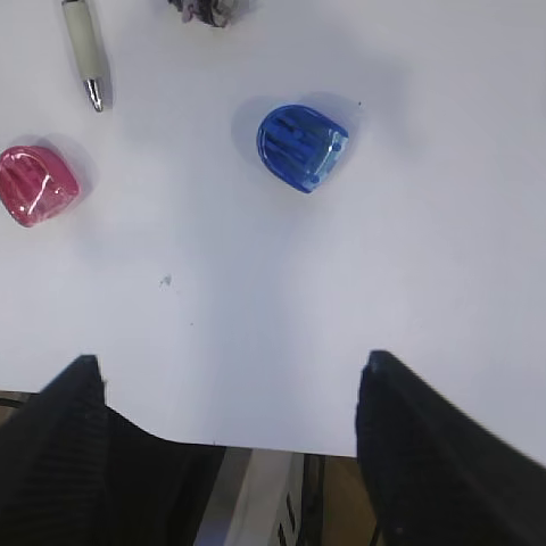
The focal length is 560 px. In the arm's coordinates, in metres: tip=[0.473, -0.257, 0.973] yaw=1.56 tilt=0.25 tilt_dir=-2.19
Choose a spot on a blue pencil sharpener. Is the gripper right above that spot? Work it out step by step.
Blue pencil sharpener: pixel (300, 142)
Where the gripper would land: (292, 205)
Error right in the picture ≈ 0.004 m
Error up in the picture ≈ 0.033 m
Picture right, in the arm's axes = (cos(yaw), sin(yaw)) = (cos(1.56), sin(1.56)) = (0.011, 1.000)
Picture up, in the arm's axes = (-sin(yaw), cos(yaw)) = (-1.000, 0.011)
Move = error right × picture right + error up × picture up = 0.004 × (0.011, 1.000) + 0.033 × (-1.000, 0.011) = (-0.033, 0.004) m
Goal = tip + move = (0.473, -0.257) + (-0.033, 0.004) = (0.440, -0.253) m
Distance to move = √((-0.033)² + 0.004²) = 0.033 m
Lined up (within 0.02 m)? 0.033 ≥ 0.02, so no
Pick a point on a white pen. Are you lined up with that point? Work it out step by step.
White pen: pixel (80, 44)
Where the gripper would land: (292, 205)
Error right in the picture ≈ -0.109 m
Error up in the picture ≈ 0.079 m
Picture right, in the arm's axes = (cos(yaw), sin(yaw)) = (cos(1.56), sin(1.56)) = (0.011, 1.000)
Picture up, in the arm's axes = (-sin(yaw), cos(yaw)) = (-1.000, 0.011)
Move = error right × picture right + error up × picture up = -0.109 × (0.011, 1.000) + 0.079 × (-1.000, 0.011) = (-0.080, -0.108) m
Goal = tip + move = (0.473, -0.257) + (-0.080, -0.108) = (0.393, -0.365) m
Distance to move = √((-0.080)² + (-0.108)²) = 0.134 m
Lined up (within 0.02 m)? 0.134 ≥ 0.02, so no
